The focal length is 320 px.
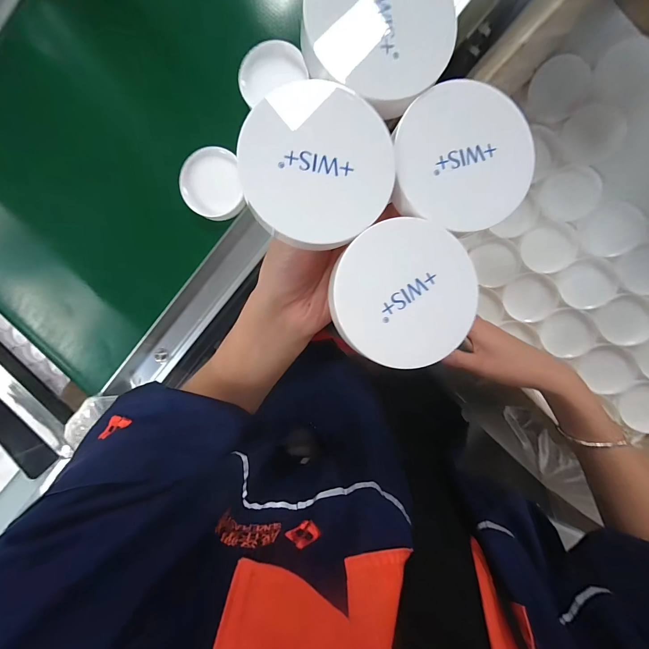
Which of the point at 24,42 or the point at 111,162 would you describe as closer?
the point at 24,42

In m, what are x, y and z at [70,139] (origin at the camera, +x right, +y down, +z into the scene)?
(-0.389, -0.284, 0.497)

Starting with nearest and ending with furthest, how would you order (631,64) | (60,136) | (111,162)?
(631,64), (60,136), (111,162)

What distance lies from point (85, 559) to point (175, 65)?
28.74 inches

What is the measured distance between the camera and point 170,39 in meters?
0.56

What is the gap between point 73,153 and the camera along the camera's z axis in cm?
50.2

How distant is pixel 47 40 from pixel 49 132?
0.12 meters

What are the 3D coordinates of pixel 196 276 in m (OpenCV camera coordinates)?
(-0.148, -0.055, 0.374)

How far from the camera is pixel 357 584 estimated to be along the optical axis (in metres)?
0.18

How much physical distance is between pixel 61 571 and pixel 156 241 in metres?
0.58

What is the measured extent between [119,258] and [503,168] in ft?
1.97

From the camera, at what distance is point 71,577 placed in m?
0.14

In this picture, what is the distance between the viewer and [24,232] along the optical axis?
45.6cm

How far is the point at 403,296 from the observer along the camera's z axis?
167mm

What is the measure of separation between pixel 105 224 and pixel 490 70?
58.2 cm

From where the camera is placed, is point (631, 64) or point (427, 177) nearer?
point (427, 177)

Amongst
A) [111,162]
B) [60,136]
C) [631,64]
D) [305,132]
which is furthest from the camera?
[111,162]

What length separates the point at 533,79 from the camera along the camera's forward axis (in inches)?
17.89

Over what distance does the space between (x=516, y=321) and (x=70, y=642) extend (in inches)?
22.63

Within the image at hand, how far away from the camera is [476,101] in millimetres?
167

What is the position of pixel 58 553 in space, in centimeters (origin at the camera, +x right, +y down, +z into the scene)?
(-12.1, 10.4, 14.8)

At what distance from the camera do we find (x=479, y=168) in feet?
0.56
